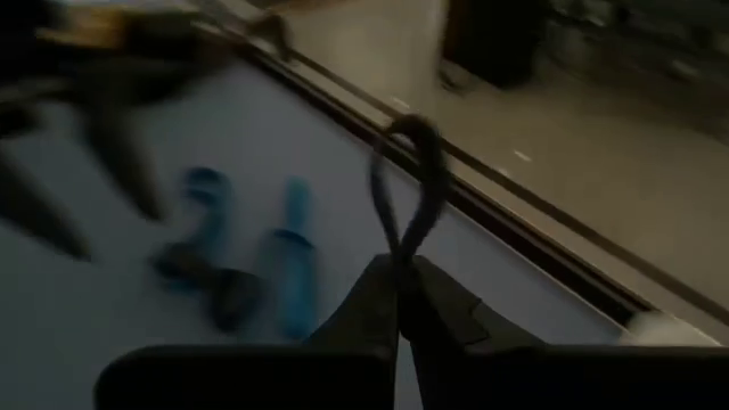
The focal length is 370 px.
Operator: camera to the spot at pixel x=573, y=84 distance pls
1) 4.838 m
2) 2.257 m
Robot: 2
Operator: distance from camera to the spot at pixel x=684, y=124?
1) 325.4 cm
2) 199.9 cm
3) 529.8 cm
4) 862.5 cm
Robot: 2
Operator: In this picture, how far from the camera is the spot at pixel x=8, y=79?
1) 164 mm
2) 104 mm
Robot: 1
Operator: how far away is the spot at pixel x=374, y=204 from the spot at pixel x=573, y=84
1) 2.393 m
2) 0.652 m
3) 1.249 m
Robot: 1
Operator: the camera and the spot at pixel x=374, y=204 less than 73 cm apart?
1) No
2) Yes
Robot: 2
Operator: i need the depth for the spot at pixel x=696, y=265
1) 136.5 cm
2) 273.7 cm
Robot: 1
